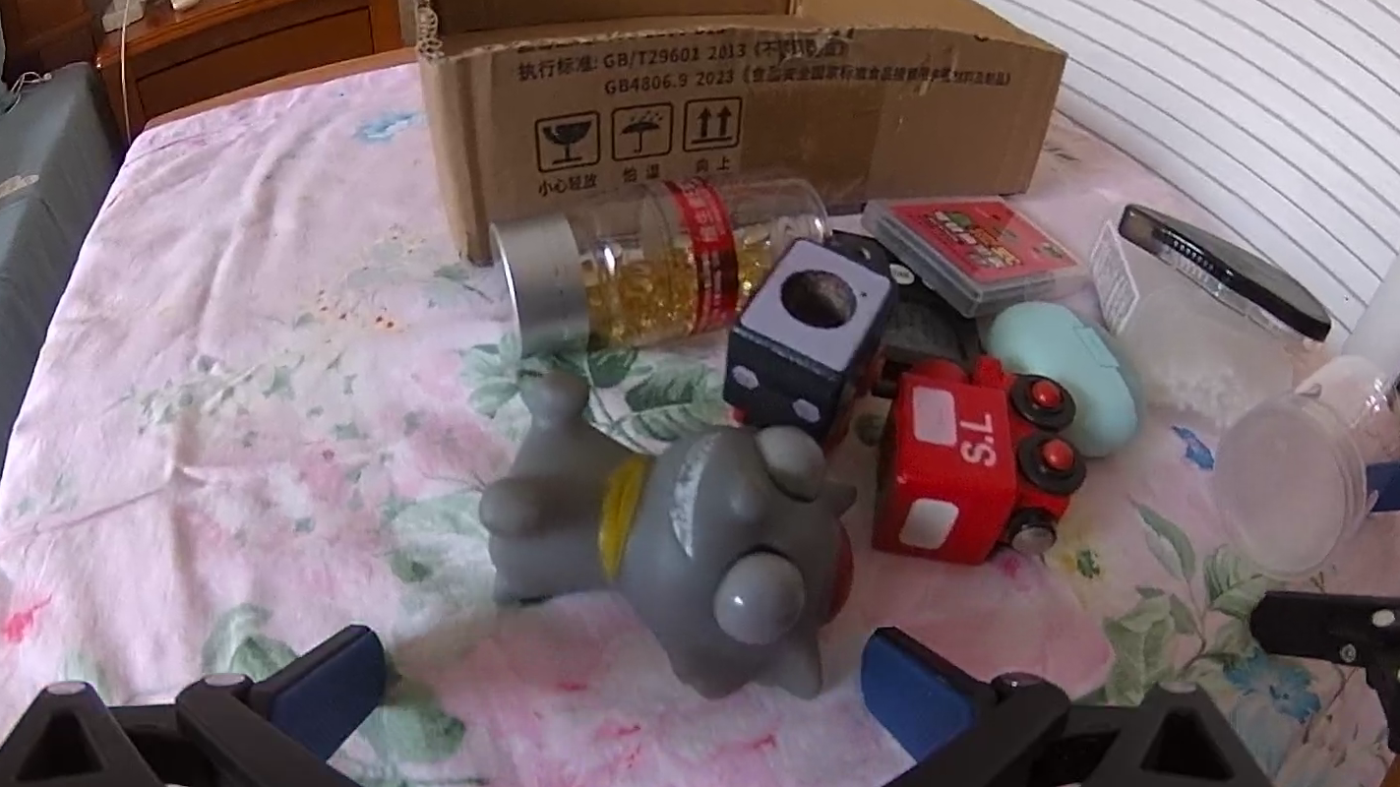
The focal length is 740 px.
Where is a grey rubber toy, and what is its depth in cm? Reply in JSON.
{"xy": [722, 538], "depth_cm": 12.7}
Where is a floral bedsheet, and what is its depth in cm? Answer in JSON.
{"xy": [269, 418], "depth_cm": 19.4}
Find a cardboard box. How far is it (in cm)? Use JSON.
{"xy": [580, 63], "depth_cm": 19.2}
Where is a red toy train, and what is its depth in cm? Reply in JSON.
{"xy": [979, 471], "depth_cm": 15.0}
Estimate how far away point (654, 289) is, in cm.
18.8
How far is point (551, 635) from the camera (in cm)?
15.5
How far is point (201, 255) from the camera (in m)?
0.252
